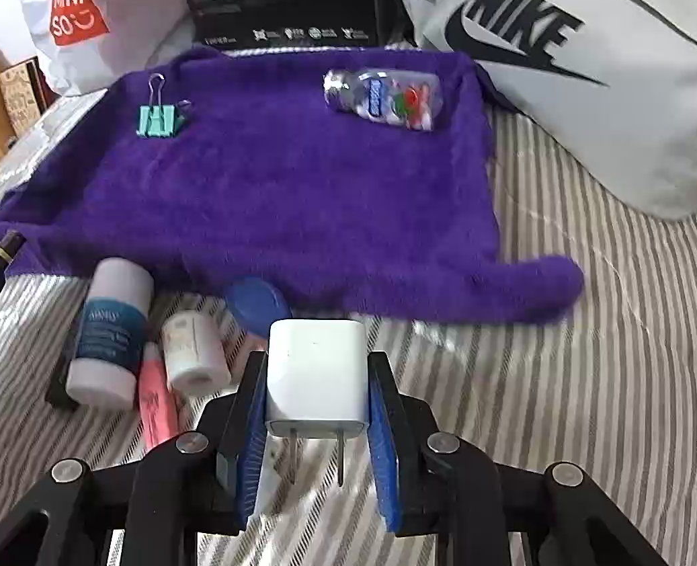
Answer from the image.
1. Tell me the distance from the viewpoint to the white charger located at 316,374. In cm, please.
around 10.3 cm
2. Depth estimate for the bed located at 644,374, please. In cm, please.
around 16.4 cm
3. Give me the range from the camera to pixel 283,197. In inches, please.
around 9.8 in
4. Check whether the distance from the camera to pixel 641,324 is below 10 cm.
no
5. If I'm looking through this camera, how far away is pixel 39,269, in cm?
around 23.8 cm
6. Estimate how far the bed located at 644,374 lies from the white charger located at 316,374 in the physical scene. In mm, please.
around 170 mm
